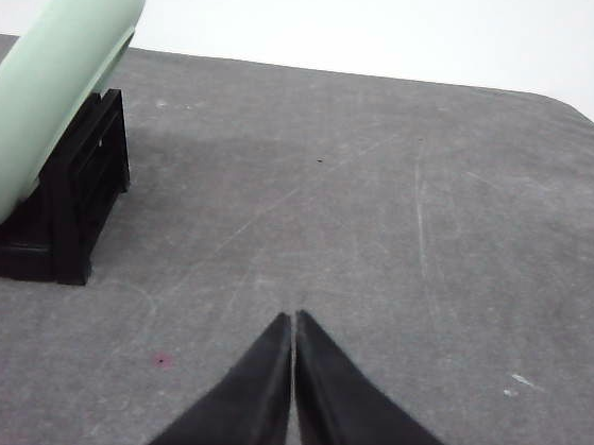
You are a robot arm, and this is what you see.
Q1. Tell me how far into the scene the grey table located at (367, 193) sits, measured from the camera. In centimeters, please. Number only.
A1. 40.8

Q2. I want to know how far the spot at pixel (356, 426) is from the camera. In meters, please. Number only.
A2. 0.074

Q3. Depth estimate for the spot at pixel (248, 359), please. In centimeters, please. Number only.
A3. 9.6

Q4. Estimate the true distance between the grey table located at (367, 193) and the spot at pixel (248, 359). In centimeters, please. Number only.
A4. 32.4

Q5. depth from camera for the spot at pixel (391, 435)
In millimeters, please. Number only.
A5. 71

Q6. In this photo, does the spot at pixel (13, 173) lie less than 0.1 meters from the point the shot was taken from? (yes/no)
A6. no

